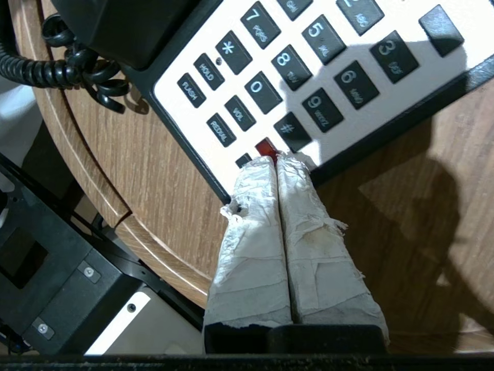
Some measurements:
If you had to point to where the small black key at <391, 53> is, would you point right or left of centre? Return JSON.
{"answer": "right"}
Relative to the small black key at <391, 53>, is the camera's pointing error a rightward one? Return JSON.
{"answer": "no"}
